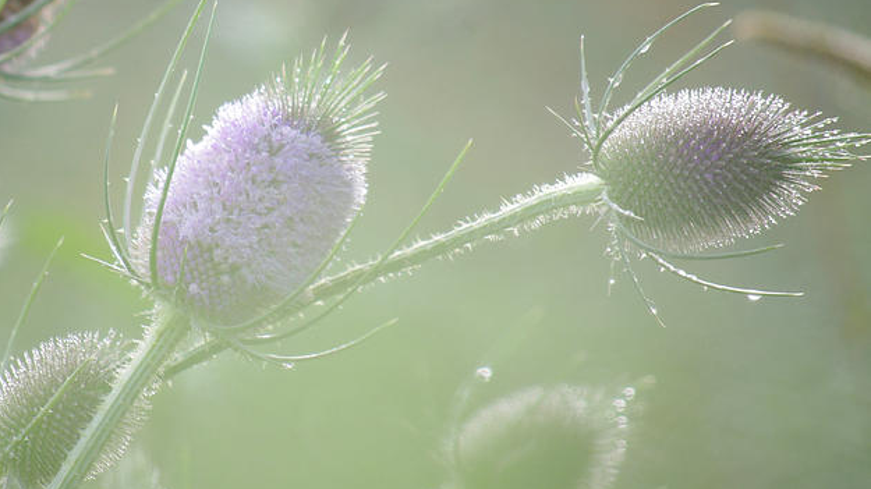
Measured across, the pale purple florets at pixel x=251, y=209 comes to 4.4 centimeters.
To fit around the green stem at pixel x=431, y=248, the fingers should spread 0.4 centimeters.
